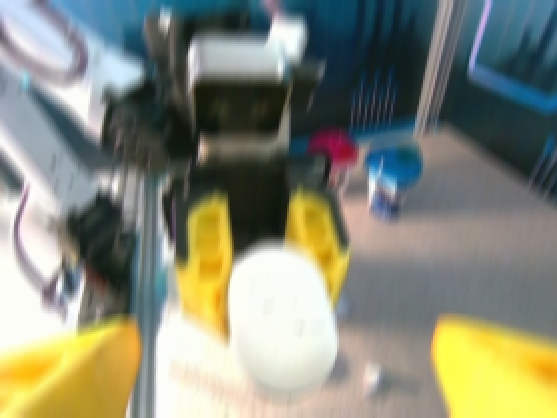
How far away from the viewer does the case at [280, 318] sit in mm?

128 millimeters.

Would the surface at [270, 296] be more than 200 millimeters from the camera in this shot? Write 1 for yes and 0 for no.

0

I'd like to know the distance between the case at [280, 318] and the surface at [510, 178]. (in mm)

734 millimeters.

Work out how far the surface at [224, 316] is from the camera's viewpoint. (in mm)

140 millimeters.

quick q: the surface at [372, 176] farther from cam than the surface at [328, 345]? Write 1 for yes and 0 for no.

1

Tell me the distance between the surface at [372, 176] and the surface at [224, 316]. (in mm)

492 millimeters.

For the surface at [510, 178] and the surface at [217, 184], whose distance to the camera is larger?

The surface at [510, 178].

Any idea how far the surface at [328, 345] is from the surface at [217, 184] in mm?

96 millimeters.

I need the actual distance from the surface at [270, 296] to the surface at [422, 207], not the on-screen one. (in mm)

570 millimeters.

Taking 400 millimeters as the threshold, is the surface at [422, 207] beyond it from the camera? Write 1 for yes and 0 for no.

1

